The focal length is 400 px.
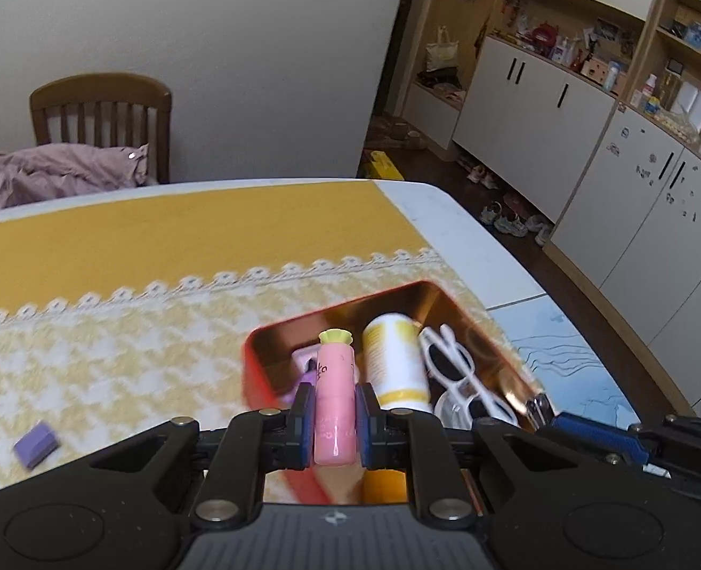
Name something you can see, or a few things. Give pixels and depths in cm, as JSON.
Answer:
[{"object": "red tin box", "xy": [253, 363], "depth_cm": 25.2}, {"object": "yellow cap", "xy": [335, 336], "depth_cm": 17.2}, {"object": "small purple block", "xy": [37, 444], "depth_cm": 20.4}]

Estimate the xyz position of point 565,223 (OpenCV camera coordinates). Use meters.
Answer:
(1.159, -0.339, 1.914)

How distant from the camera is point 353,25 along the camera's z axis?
3.397 ft

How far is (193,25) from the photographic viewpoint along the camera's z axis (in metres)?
0.84

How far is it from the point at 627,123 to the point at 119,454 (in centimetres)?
211.5

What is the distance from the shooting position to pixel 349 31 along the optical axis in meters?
1.04

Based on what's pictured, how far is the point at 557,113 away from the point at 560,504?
7.415 ft

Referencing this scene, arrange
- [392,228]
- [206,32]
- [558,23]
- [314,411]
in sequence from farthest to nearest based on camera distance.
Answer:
[558,23], [206,32], [392,228], [314,411]

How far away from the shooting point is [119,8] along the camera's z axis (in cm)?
70.4

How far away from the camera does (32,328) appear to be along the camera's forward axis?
28.3cm

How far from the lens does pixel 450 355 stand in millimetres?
309

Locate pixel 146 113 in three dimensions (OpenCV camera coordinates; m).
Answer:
(-0.498, -0.427, 0.827)

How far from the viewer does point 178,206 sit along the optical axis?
0.45m

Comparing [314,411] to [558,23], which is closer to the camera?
[314,411]

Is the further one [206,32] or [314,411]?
[206,32]

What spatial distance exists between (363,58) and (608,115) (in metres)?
1.29

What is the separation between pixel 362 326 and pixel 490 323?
0.535 feet

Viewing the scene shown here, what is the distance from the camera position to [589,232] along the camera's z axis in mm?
1783
